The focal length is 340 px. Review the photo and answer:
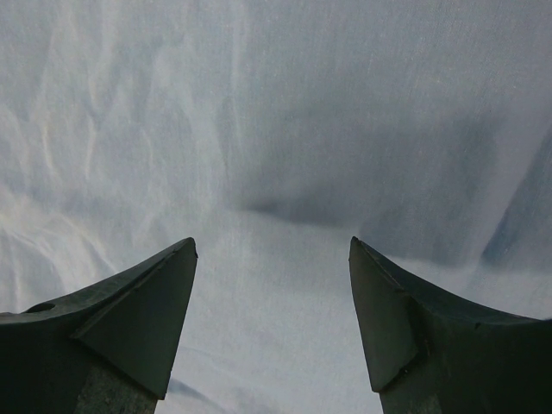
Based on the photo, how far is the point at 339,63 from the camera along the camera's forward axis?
0.429 feet

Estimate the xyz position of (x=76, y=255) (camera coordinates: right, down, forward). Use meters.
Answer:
(-0.143, 0.035, 0.232)

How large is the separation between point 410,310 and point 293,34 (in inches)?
4.25

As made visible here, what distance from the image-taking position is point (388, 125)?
0.449 ft

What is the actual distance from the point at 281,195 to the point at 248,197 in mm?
17

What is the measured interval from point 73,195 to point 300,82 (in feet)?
0.514

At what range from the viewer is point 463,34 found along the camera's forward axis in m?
0.116

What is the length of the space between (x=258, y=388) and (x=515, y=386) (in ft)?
0.774

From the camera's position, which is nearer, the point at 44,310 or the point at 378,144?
the point at 44,310

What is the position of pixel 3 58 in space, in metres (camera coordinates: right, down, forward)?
(-0.143, -0.075, 0.171)

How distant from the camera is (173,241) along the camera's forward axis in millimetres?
200

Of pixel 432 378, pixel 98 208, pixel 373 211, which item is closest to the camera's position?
pixel 432 378

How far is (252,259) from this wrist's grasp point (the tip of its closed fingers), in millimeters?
44

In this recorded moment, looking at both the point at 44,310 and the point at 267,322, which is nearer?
the point at 44,310

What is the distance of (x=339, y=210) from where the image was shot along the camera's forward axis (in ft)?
0.529

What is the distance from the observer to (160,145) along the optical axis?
0.171m

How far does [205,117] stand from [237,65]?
2.9 centimetres

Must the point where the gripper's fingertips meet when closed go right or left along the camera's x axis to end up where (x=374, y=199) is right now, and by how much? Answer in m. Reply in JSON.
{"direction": "right", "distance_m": 0.047}

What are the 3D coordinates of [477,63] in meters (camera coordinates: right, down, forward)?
(0.069, -0.050, 0.119)

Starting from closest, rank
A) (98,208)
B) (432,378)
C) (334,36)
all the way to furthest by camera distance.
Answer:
(432,378), (334,36), (98,208)

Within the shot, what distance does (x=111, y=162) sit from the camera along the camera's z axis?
0.606ft

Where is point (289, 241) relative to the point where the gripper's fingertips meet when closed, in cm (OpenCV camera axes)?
(0.9, 0.0, 2.8)

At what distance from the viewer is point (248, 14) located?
0.131 m

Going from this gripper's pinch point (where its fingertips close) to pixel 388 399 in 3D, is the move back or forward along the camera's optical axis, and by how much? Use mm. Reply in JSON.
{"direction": "back", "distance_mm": 56}

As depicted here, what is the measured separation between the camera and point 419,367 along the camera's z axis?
0.071 metres

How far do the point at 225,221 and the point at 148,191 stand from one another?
4.7cm

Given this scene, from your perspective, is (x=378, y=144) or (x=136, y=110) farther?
(x=136, y=110)
